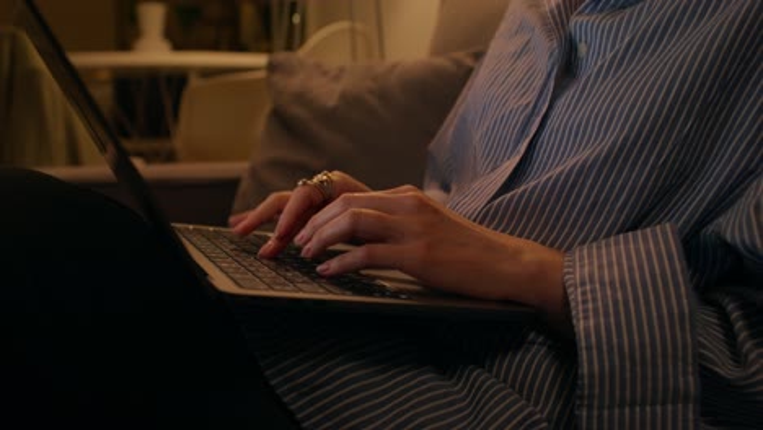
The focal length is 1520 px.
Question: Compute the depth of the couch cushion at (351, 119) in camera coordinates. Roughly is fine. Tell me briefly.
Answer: The couch cushion at (351, 119) is at a depth of 1.8 m.

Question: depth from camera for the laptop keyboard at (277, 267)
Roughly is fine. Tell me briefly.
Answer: The estimated depth of the laptop keyboard at (277, 267) from the camera is 1.2 m.

